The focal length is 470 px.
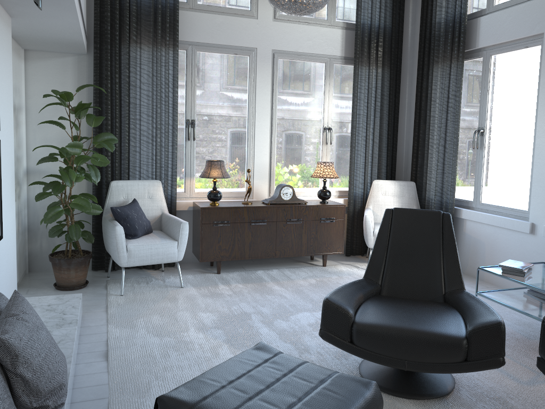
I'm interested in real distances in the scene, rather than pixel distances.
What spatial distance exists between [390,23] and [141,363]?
4.07m

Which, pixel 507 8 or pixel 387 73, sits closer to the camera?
pixel 507 8

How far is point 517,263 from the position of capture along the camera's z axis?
9.90 feet

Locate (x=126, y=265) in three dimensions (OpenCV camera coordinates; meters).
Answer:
(-1.10, 0.60, 3.56)

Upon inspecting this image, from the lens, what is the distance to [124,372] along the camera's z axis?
2.39m

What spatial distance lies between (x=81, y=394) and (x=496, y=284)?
3.40m

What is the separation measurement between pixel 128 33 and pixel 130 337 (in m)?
2.57

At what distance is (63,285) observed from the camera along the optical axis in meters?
3.63

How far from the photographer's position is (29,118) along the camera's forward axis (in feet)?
13.1

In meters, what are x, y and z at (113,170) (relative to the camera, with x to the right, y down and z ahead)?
(-1.40, -0.13, 4.14)

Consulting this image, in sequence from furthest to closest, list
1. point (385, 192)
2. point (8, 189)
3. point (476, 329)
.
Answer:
point (385, 192) > point (8, 189) > point (476, 329)

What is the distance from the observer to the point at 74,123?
11.7ft

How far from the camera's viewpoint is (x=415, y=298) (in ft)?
8.62

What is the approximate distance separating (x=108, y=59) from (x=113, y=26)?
29 cm

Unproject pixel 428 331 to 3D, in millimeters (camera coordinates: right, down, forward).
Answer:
(700, 655, 2119)

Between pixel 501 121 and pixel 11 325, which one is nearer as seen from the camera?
pixel 11 325

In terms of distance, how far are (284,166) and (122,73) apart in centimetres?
177

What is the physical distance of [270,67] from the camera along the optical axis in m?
4.64

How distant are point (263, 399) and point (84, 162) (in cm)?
245

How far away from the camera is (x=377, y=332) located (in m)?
2.17

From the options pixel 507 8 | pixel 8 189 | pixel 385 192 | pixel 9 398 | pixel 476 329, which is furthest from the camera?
pixel 385 192

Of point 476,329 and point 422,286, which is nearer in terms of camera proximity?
point 476,329

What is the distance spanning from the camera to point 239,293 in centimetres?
366
